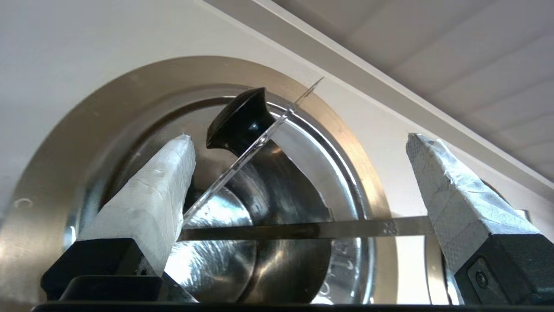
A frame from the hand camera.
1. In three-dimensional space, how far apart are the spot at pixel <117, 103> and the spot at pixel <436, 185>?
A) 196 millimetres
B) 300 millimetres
A)
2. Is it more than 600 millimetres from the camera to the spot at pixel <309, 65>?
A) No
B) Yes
A)
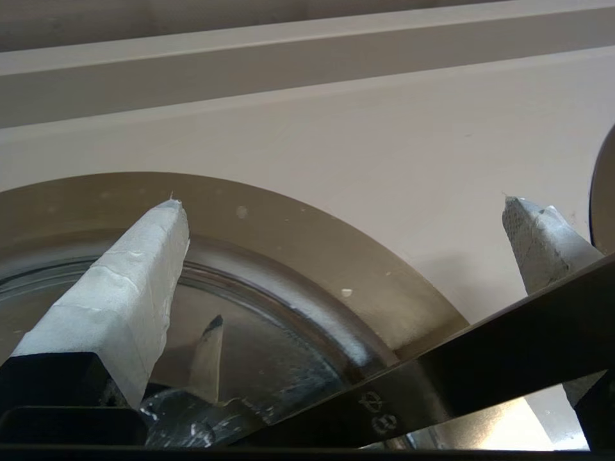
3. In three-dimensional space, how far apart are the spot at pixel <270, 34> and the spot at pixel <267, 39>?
4 millimetres
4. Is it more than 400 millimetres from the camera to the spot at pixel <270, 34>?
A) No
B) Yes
A)
